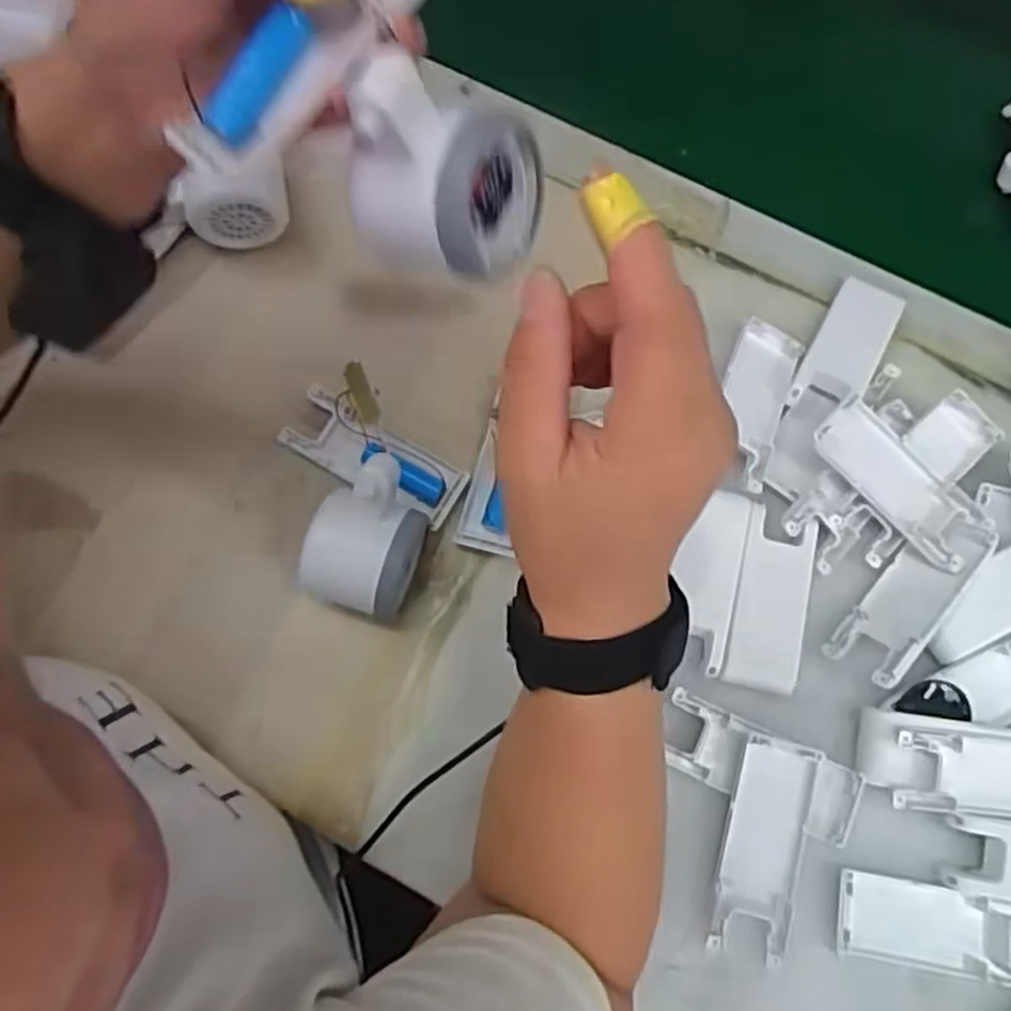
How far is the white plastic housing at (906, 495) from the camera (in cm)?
44.9
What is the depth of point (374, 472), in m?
0.40
